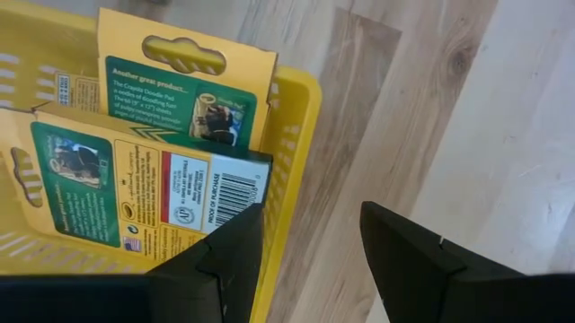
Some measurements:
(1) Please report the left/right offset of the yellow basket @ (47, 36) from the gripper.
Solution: 0.113 m to the left
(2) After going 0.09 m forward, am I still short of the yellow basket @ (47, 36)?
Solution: nope
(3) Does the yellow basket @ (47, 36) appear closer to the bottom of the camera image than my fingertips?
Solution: nope
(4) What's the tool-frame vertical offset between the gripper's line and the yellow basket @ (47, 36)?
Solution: 0.065 m up
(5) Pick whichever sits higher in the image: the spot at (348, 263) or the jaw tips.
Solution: the jaw tips
